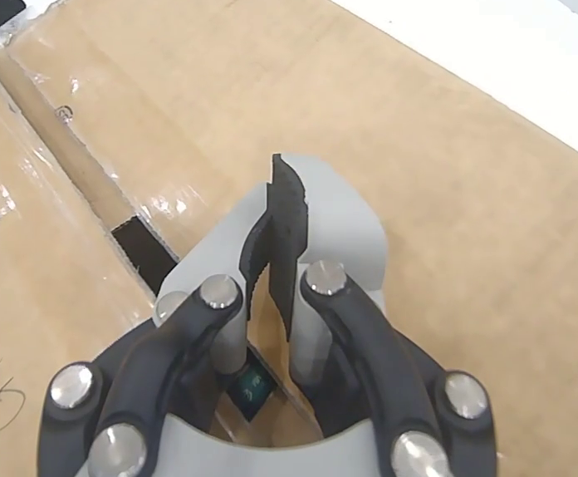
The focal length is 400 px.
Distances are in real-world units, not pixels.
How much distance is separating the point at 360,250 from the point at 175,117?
9.7 cm

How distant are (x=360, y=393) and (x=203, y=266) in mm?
45

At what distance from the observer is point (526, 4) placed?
1.116 ft

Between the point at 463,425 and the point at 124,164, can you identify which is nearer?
the point at 463,425

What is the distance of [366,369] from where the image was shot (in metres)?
0.073

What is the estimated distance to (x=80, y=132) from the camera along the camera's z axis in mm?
157

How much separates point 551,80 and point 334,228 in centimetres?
32.5

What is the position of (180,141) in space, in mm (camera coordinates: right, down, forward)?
(-43, -36, 149)

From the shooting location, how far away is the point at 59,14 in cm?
17.7

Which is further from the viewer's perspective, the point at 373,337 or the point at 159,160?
the point at 159,160

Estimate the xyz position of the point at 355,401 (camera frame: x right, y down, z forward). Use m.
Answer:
(0.012, 0.030, 0.077)

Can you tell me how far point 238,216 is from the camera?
0.111 m

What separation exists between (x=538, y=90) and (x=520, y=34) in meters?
0.063

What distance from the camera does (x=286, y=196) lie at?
0.361ft

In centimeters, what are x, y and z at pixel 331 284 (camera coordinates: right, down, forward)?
(0.8, 1.0, 8.6)

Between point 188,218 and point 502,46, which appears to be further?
point 502,46

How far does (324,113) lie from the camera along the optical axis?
0.143 metres

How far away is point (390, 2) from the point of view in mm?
364

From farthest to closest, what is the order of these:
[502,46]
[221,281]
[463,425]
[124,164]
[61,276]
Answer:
1. [502,46]
2. [124,164]
3. [61,276]
4. [221,281]
5. [463,425]

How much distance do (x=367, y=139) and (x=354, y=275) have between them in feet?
0.201

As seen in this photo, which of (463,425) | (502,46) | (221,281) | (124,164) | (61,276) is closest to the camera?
(463,425)

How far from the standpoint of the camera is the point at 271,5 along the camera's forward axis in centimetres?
16.0

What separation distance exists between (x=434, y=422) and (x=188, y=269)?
0.060m
